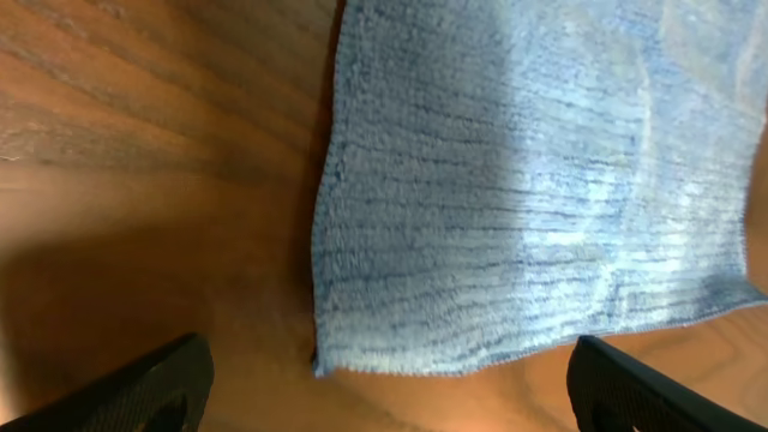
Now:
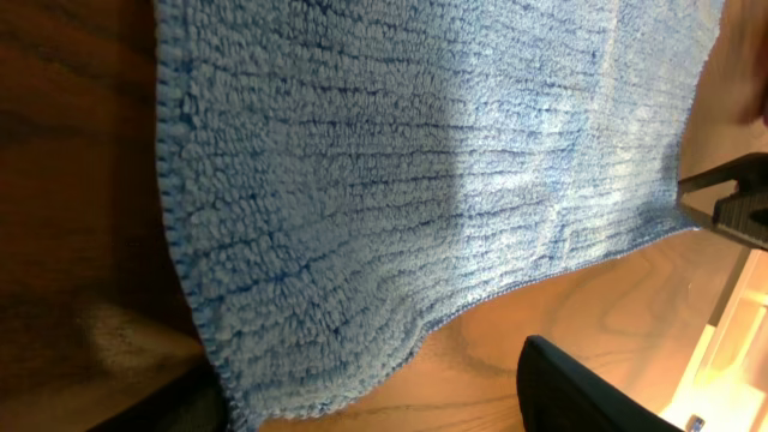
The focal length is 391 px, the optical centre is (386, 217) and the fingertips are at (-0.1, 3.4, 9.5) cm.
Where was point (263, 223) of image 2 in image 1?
[363, 243]
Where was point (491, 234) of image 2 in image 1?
[549, 282]
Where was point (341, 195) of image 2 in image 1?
[430, 233]
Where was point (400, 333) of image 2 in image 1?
[453, 352]
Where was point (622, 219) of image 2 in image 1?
[685, 288]
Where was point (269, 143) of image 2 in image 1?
[381, 195]
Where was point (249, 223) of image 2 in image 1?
[356, 241]
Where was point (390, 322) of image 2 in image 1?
[446, 341]
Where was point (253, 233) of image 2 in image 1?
[357, 248]
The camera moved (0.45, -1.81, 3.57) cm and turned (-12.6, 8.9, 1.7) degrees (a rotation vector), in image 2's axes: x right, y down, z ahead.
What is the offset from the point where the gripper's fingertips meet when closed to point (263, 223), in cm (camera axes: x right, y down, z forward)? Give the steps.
Match in image 1: (363, 243)
Lens distortion: small
With the camera's turn undone = (363, 243) rotated by (12.6, -8.9, -1.7) degrees = (300, 158)
Shift in y = 158 - 223 = -65 px
Pixels from centre = 158 - 217 = -59 px
Depth = (focal length × move down - pixels from centre × move ahead) / shift = (391 × (-1.81) - (-59) × 3.57) / (-65) = (-707.71 - (-210.63)) / (-65) = -497.08 / (-65) = 7.6 cm
Right of the camera = (x - centre x) × depth / focal length = (263 - 386) × 7.6 / 391 = -2.4 cm
Down from the camera = (y - centre y) × depth / focal length = (223 - 217) × 7.6 / 391 = 0.1 cm
Offset = (right, down, depth) - fingertips = (-2.4, 0.1, 7.6) - (-0.1, 3.4, 9.5) = (-2.3, -3.3, -1.9) cm
Between the fingers? no
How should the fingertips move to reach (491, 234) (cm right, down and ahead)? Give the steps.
Match in image 1: (549, 282)
Lens distortion: small
With the camera's turn undone = (549, 282) rotated by (12.6, -8.9, -1.7) degrees = (481, 190)
Shift in y = 190 - 234 = -44 px
Pixels from centre = 190 - 217 = -27 px
Depth = (focal length × move down - pixels from centre × move ahead) / shift = (391 × (-1.81) - (-27) × 3.57) / (-44) = (-707.71 - (-96.39)) / (-44) = -611.32 / (-44) = 13.9 cm
Right of the camera = (x - centre x) × depth / focal length = (491 - 386) × 13.9 / 391 = 3.7 cm
Down from the camera = (y - centre y) × depth / focal length = (234 - 217) × 13.9 / 391 = 0.6 cm
Offset = (right, down, depth) - fingertips = (3.7, 0.6, 13.9) - (-0.1, 3.4, 9.5) = (3.8, -2.8, 4.4) cm
Between the fingers? no
